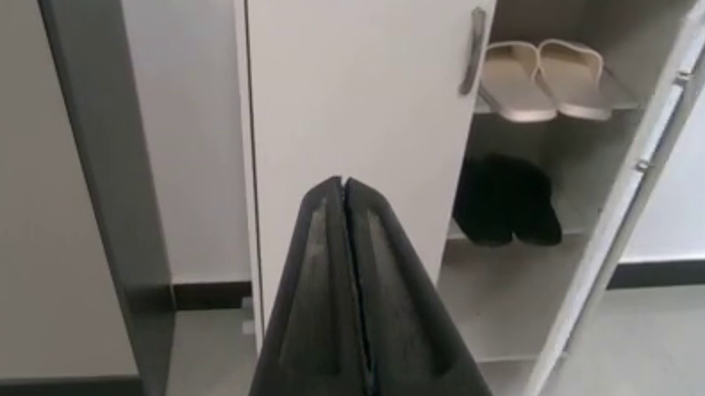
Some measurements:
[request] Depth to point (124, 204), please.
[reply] Roughly 28.1in from the viewpoint.
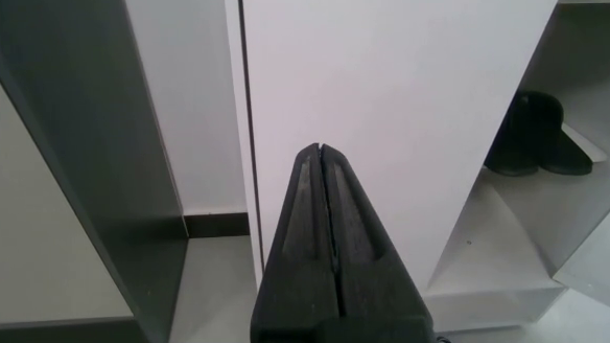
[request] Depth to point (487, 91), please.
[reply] Roughly 11.5in from the viewpoint.
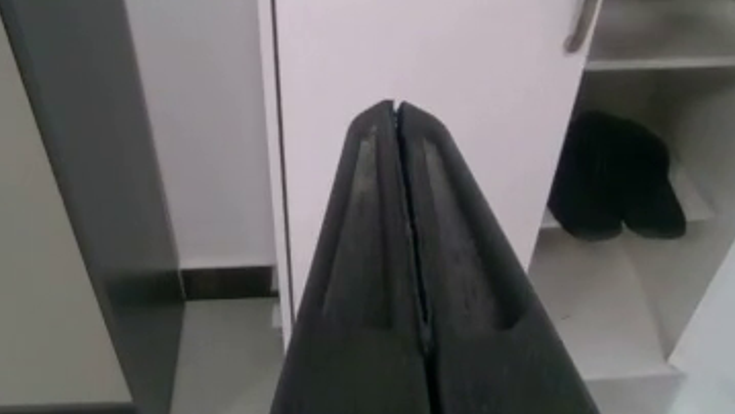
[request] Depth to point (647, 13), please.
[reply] Roughly 25.0in from the viewpoint.
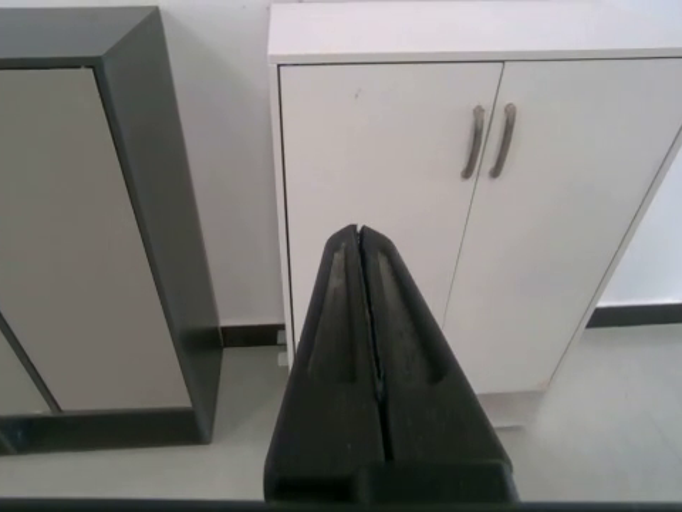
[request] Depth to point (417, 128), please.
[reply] Roughly 20.1in from the viewpoint.
